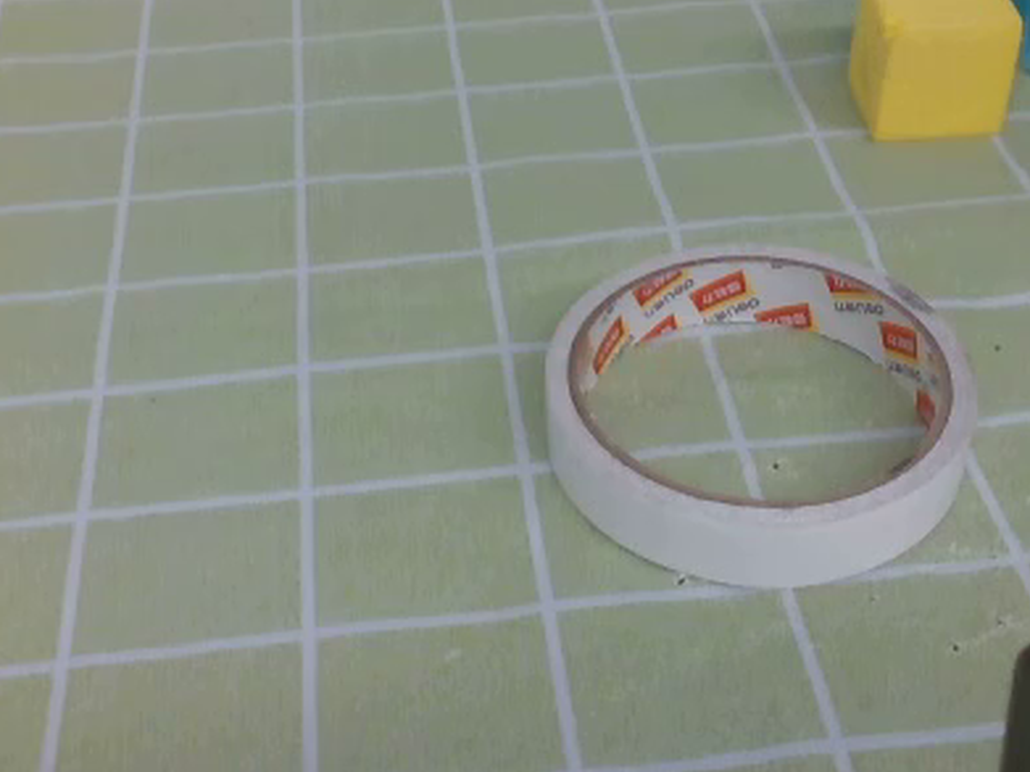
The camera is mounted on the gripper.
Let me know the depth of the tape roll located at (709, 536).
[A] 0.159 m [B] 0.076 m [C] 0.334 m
C
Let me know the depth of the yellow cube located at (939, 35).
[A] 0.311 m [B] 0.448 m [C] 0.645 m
B
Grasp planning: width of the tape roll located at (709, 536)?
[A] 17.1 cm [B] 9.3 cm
B
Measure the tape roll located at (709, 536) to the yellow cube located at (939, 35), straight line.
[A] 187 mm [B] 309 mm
A
